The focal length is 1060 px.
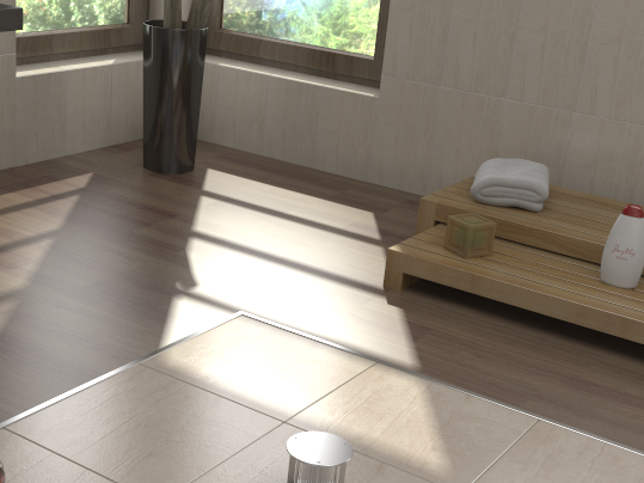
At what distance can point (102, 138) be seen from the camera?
511cm

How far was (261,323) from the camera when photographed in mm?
3294

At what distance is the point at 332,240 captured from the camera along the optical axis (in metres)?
4.12

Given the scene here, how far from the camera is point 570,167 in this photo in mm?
4460

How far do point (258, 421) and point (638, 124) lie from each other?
231 centimetres

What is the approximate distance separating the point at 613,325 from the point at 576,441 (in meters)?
0.64

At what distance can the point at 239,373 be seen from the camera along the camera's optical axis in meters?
2.94

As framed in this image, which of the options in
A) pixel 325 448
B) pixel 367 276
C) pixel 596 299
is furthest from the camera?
pixel 367 276

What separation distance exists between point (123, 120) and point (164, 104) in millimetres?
601

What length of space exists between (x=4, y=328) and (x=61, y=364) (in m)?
0.30

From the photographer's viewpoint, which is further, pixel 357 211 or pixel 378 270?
pixel 357 211

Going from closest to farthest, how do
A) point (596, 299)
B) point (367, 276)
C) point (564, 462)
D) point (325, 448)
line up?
1. point (325, 448)
2. point (564, 462)
3. point (596, 299)
4. point (367, 276)

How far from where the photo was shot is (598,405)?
299cm

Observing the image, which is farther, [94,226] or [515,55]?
[515,55]

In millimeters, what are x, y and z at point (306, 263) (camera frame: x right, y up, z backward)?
(-57, -81, -3853)

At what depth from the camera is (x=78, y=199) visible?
4.31m

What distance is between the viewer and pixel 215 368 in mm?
2957

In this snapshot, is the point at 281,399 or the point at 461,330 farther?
the point at 461,330

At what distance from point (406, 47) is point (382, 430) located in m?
2.43

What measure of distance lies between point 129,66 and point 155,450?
3.02 metres

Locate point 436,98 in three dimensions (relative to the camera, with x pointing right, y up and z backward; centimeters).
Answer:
(50, 62, -471)

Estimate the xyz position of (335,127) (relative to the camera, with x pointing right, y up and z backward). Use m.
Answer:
(0.06, 0.54, -5.01)

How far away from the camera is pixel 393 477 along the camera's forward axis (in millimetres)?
2507
